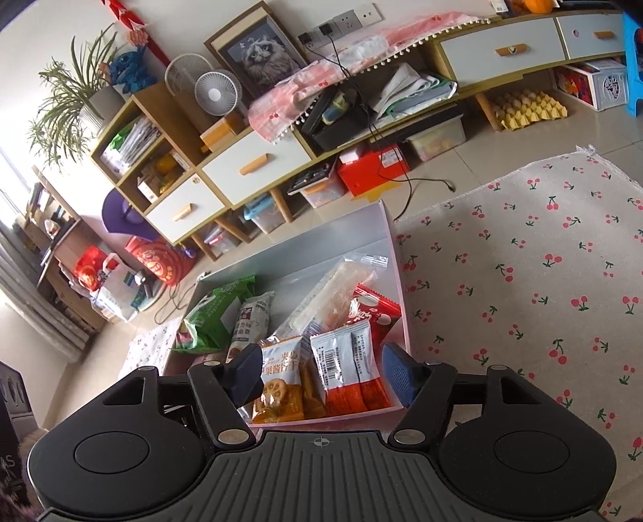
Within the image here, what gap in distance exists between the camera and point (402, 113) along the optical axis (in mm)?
780

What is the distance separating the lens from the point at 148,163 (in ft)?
3.56

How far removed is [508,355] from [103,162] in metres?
1.41

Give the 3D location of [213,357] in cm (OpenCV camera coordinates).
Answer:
(-10.6, 7.8, 27.2)

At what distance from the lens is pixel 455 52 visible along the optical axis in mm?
628

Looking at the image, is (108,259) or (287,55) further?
(108,259)

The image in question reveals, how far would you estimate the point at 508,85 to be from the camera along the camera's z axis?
82.3 cm

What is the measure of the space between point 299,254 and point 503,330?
21.6cm

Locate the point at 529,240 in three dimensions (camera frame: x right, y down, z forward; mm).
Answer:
(169, -30, 202)

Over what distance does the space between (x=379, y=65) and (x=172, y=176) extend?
919 millimetres

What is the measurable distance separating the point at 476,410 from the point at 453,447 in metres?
0.12

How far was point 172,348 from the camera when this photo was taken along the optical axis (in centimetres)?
28.7

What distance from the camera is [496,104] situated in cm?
83.5

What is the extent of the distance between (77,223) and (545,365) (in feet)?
7.20

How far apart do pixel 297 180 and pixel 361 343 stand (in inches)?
36.85

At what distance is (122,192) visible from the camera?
1.03 metres

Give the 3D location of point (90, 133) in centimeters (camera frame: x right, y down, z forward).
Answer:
(-108.4, -67.4, 96.4)

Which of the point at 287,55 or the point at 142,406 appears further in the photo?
the point at 287,55

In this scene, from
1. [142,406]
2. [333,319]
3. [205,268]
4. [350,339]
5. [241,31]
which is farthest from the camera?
[205,268]

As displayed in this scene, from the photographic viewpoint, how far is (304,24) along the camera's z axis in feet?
2.61

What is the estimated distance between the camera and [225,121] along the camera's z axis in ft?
2.81

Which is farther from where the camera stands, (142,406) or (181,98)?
(181,98)

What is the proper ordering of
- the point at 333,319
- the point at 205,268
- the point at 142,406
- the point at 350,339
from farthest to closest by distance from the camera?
the point at 205,268 > the point at 333,319 > the point at 350,339 > the point at 142,406
